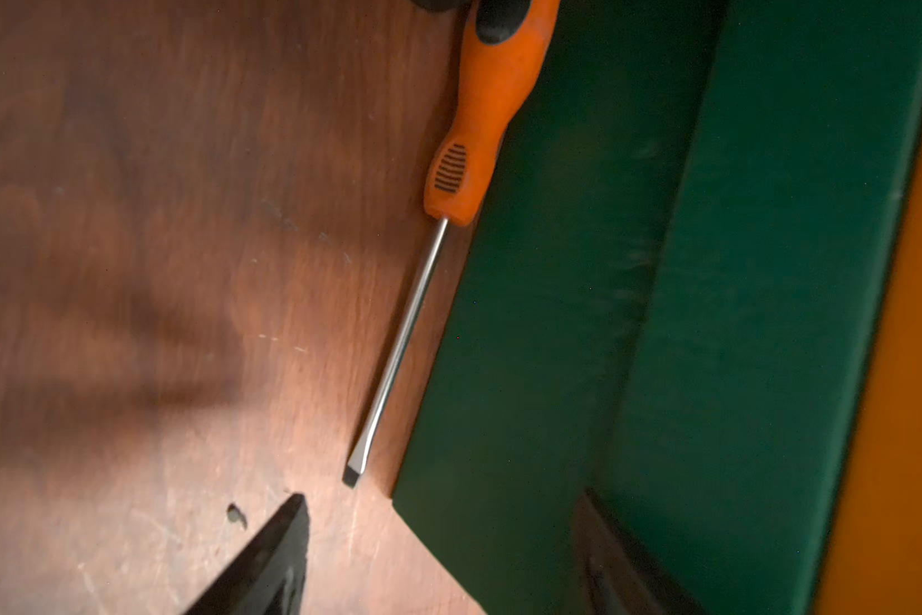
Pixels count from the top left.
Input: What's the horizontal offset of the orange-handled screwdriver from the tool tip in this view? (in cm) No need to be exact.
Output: 2cm to the right
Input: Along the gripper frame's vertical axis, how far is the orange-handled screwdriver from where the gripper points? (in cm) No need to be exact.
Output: 11cm up
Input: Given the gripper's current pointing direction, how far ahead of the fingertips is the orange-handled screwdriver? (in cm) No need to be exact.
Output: 8cm
